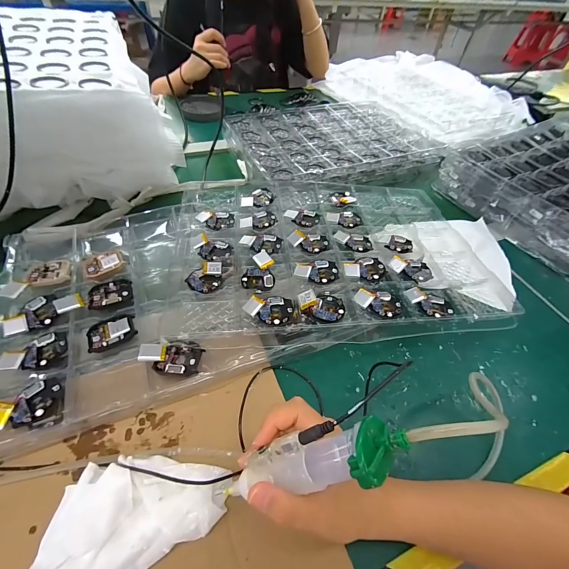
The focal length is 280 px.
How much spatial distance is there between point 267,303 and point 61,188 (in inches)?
15.80

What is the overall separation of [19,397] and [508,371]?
550 millimetres

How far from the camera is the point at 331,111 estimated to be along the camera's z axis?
755mm

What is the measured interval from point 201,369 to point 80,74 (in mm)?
497

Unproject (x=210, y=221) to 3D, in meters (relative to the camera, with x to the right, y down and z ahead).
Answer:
(-0.114, -0.096, 0.438)

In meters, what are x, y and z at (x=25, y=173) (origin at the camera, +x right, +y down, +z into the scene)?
(-0.385, -0.165, 0.424)

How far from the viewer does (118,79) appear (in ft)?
1.463

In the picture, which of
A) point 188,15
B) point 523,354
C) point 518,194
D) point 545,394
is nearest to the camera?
point 545,394

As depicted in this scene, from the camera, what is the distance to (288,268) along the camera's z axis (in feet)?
1.310

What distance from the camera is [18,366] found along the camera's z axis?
29.5 cm

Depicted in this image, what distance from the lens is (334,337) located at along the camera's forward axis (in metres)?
0.341

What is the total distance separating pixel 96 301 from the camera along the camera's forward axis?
358 millimetres

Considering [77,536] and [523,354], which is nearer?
[77,536]

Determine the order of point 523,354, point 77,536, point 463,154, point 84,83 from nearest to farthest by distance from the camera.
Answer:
point 77,536 < point 523,354 < point 84,83 < point 463,154

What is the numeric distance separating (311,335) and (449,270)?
0.246m

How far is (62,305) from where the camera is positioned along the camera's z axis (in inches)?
13.27

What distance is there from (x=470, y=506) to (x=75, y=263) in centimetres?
51.7

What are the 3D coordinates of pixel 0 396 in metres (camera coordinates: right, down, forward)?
(-0.278, 0.109, 0.279)

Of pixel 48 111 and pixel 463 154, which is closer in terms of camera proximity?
pixel 48 111

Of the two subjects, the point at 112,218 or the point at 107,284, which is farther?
the point at 112,218

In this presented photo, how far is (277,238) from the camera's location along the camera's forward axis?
1.393ft

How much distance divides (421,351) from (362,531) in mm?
224

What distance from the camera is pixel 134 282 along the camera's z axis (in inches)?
14.94
